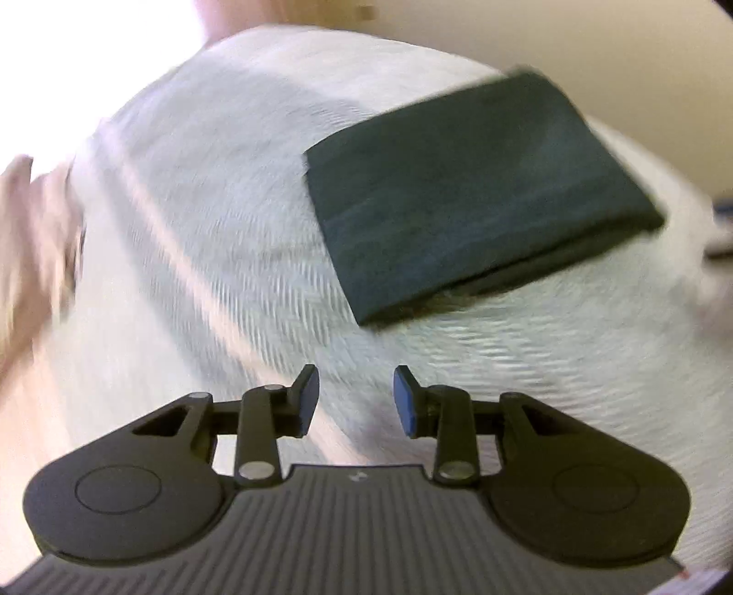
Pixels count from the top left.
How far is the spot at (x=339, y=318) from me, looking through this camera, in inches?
~10.7 inches
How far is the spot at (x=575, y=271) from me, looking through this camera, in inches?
~9.9 inches
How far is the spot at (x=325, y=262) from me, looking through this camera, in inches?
~11.8 inches
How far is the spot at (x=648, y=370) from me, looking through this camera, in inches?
~8.1 inches
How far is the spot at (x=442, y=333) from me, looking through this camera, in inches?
~9.9 inches
